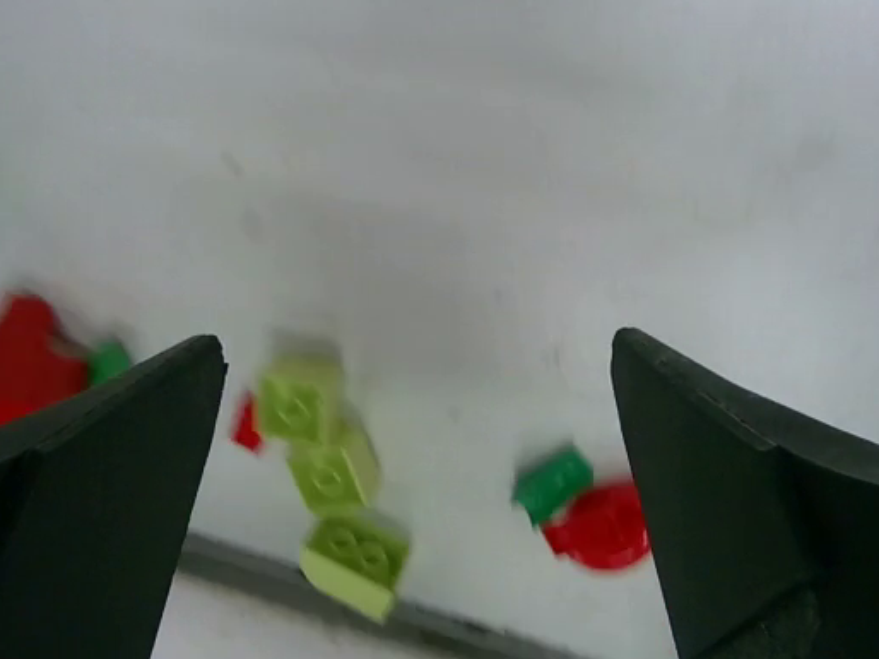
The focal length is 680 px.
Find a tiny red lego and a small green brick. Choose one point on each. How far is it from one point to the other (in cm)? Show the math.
Tiny red lego: pixel (601, 534), depth ≈ 27.9 cm
Small green brick: pixel (354, 560), depth ≈ 31.0 cm
Gap in the image plane ≈ 10.9 cm
Depth gap = 31.0 - 27.9 = 3.1 cm
Distance = sqrt(gap in the image plane^2 + depth gap^2) = sqrt(10.9^2 + 3.1^2) = 11.3 cm
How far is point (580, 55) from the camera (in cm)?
23.7
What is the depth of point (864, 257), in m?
0.24
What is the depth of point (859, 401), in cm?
25.5
